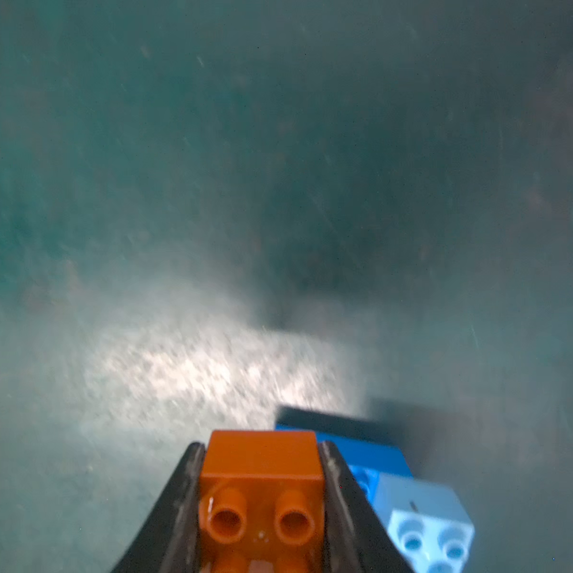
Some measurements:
Query: How far apart are the fingertips and the orange brick at (261, 488)?
Result: 2.3 centimetres
